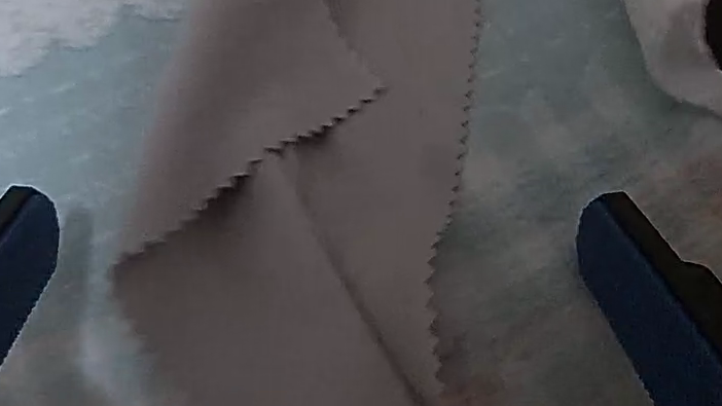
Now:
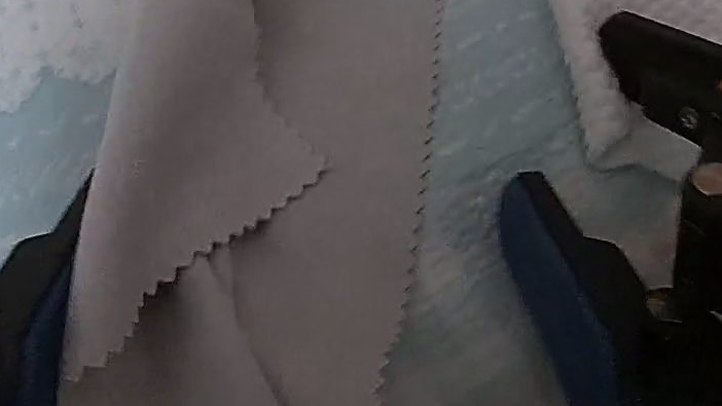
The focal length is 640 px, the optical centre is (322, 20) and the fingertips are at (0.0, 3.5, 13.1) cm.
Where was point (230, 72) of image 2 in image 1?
out of view
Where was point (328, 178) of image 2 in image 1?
[384, 95]
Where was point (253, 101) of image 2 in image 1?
[317, 24]
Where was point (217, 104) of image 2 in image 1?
[283, 24]
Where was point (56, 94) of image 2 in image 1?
[134, 28]
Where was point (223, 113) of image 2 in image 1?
[289, 33]
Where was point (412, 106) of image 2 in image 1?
[458, 35]
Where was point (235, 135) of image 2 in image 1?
[299, 52]
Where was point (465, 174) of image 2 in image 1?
[505, 93]
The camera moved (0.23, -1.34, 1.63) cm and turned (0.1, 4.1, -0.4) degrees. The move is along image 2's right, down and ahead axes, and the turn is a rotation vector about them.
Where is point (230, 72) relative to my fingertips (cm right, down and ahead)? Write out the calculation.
In image 1: out of view, so can't triangulate
Depth by eye ≈ 11.4 cm
Right of the camera = (x - centre x) * depth / focal length = (230 - 322) * 11.4 / 640 = -1.6 cm
Down from the camera = (y - centre y) * depth / focal length = (72 - 20) * 11.4 / 640 = 0.9 cm
Offset = (right, down, depth) - fingertips = (-1.6, 0.9, 11.4) - (0.0, 3.5, 13.1) = (-1.6, -2.6, -1.7) cm
Would the fingertips close on that exact spot? no
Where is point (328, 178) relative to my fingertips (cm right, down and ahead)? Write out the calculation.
In image 1: (384, 95)
Lens distortion: small
With the camera's turn undone = (384, 95) rotated by (-0.1, -4.1, 0.4) degrees = (337, 96)
Parallax in y = 96 - 178 = -82 px
Pixels from centre = 96 - 20 = 76 px
Depth = (focal length * move down - pixels from centre * move ahead) / parallax = (640 * (-1.34) - 76 * 1.63) / (-82) = (-857.6 - 123.88) / (-82) = -981.48 / (-82) = 12.0 cm
Right of the camera = (x - centre x) * depth / focal length = (328 - 322) * 12.0 / 640 = 0.1 cm
Down from the camera = (y - centre y) * depth / focal length = (178 - 20) * 12.0 / 640 = 3.0 cm
Offset = (right, down, depth) - fingertips = (0.1, 3.0, 12.0) - (0.0, 3.5, 13.1) = (0.1, -0.5, -1.1) cm
Would the fingertips close on that exact spot? yes
